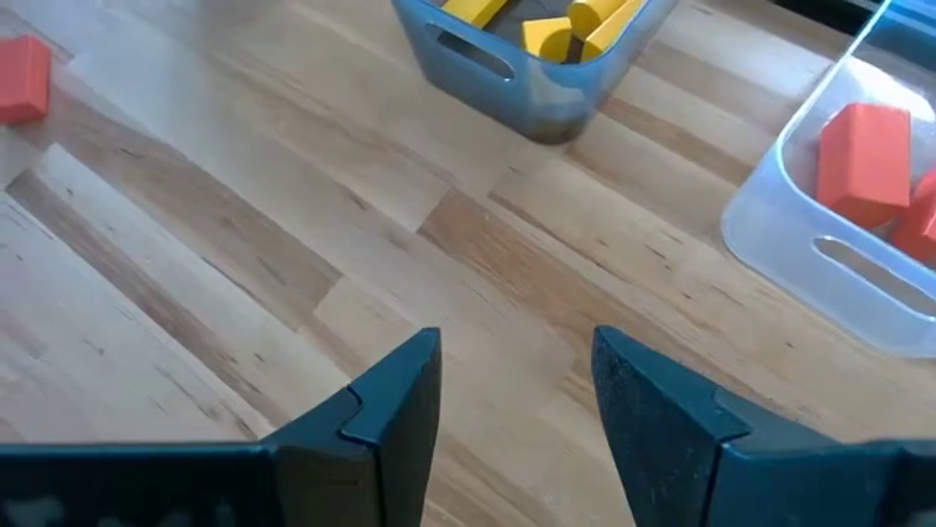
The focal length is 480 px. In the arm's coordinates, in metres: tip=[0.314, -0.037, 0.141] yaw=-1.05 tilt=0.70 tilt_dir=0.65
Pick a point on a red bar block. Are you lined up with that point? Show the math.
Red bar block: pixel (24, 51)
Where the gripper would land if it went straight down: (527, 393)
Gap right in the image: about -0.349 m
Gap up in the image: about 0.232 m
Image right, in the arm's axes = (cos(yaw), sin(yaw)) = (cos(-1.05), sin(-1.05)) = (0.498, -0.867)
Image up, in the arm's axes = (-sin(yaw), cos(yaw)) = (0.867, 0.498)
Move = gap right * image right + gap up * image up = -0.349 * (0.498, -0.867) + 0.232 * (0.867, 0.498) = (0.027, 0.418) m
Goal = tip + move = (0.314, -0.037) + (0.027, 0.418) = (0.341, 0.381) m
Distance to move = sqrt(0.027^2 + 0.418^2) = 0.419 m
Lined up (within 0.02 m)? 0.419 >= 0.02, so no
